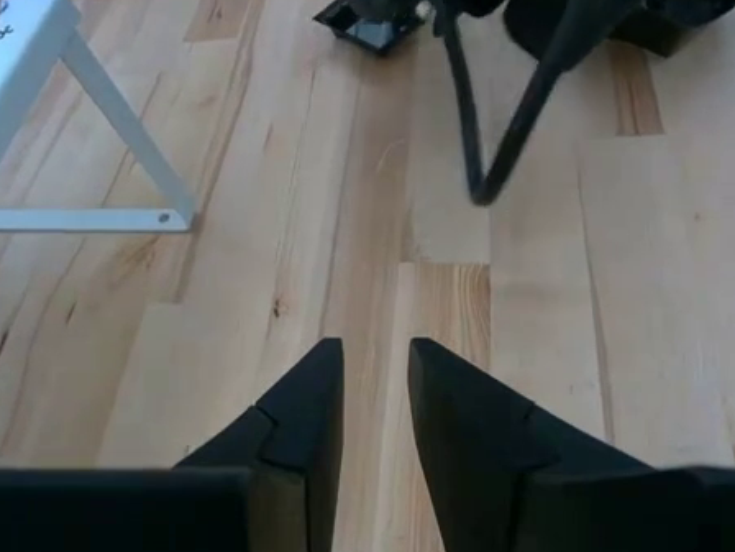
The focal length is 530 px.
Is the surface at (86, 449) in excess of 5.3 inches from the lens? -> yes
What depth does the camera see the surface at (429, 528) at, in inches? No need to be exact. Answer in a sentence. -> The camera is separated from the surface at (429, 528) by 8 inches.
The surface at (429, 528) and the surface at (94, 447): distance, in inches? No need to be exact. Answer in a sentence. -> The surface at (429, 528) and the surface at (94, 447) sit about 6 inches from each other.
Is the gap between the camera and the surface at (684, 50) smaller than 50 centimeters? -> yes
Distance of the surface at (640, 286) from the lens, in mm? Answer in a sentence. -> The distance between the lens and the surface at (640, 286) is 244 millimeters.
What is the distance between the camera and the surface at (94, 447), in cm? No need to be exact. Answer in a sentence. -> The distance between the lens and the surface at (94, 447) is 24 centimeters.
